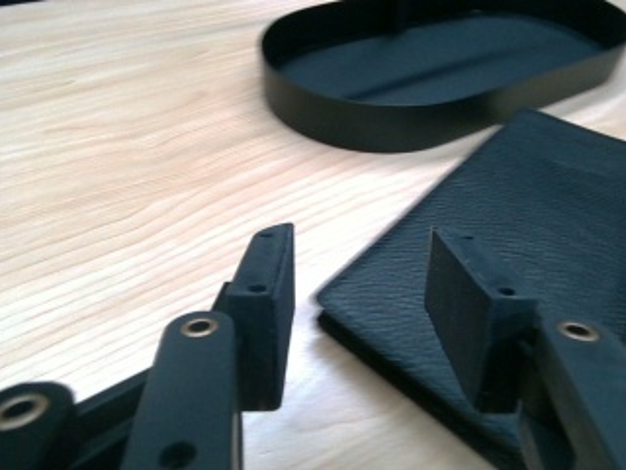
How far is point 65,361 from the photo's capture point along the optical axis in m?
0.15

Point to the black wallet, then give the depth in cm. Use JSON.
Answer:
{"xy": [533, 235], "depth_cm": 19.2}

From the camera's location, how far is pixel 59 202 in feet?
0.69

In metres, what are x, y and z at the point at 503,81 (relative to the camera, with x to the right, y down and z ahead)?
(0.140, -0.113, 0.308)

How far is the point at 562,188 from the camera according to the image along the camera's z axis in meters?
0.21

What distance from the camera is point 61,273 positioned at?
179 millimetres

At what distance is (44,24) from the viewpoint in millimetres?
364

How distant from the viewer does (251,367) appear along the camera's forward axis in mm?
76

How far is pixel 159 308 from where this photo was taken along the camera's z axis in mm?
168

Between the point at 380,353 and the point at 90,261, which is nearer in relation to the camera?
the point at 380,353

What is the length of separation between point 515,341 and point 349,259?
0.382 ft

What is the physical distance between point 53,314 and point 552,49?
0.40 m

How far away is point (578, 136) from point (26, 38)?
410 millimetres

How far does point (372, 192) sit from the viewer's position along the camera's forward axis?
21.9 cm

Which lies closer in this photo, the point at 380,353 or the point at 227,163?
the point at 380,353

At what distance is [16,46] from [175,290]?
0.29 metres

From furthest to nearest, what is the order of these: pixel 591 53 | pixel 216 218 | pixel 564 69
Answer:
pixel 591 53
pixel 564 69
pixel 216 218

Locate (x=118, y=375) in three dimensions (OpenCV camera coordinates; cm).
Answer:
(-6.8, 4.9, 14.8)
